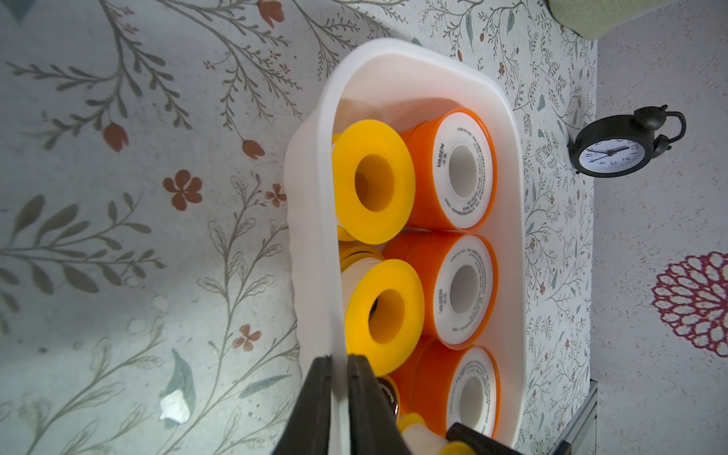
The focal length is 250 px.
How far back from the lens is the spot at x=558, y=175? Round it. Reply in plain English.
38 cm.
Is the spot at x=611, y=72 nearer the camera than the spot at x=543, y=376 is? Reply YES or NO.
NO.
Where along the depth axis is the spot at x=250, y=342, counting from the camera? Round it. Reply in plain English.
Maybe 14 cm.
